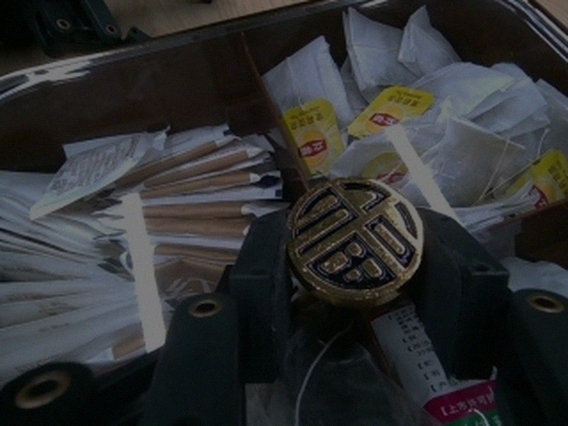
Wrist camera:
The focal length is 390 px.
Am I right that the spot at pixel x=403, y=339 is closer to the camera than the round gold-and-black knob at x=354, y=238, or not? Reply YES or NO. NO
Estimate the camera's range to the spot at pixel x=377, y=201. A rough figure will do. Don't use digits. three inches
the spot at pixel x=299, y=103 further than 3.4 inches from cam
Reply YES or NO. YES
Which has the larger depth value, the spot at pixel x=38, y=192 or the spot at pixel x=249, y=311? the spot at pixel x=38, y=192
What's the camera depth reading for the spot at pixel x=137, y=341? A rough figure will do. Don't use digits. four inches
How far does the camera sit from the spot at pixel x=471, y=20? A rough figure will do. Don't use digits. seven inches
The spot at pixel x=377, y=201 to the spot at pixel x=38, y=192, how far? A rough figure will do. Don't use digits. six inches
